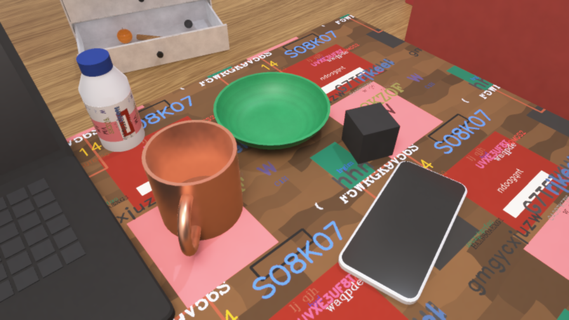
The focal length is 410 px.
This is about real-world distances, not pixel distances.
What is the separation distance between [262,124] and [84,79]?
0.624ft

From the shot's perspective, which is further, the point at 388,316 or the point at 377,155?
the point at 377,155

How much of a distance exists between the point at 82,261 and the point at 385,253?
25.6 centimetres

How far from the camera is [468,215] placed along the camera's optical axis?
39.2 centimetres

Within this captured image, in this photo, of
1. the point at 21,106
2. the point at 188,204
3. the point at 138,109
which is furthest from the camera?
the point at 138,109

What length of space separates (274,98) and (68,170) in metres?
0.24

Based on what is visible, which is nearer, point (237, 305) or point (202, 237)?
point (237, 305)

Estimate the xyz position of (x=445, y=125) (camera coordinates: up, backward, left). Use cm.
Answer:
(4.1, -48.4, -19.0)

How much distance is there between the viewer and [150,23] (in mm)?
1942

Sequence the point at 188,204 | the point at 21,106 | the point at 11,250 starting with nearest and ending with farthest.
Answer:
the point at 188,204 → the point at 11,250 → the point at 21,106

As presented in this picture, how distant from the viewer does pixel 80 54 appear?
1.296 ft

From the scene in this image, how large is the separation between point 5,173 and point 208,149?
202 mm

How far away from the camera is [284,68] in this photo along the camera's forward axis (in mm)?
567

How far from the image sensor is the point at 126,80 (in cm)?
41.8

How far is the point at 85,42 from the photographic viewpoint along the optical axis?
1878mm

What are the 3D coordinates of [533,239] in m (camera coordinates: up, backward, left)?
(-0.072, -0.374, -0.227)

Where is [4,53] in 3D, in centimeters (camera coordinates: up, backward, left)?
(10.1, -39.0, 26.7)

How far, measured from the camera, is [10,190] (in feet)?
1.30

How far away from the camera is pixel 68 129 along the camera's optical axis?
147.9cm

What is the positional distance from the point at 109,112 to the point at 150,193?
3.60 inches

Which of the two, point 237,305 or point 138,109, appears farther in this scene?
point 138,109

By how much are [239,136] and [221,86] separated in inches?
4.44

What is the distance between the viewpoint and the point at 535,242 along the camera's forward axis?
0.37 meters
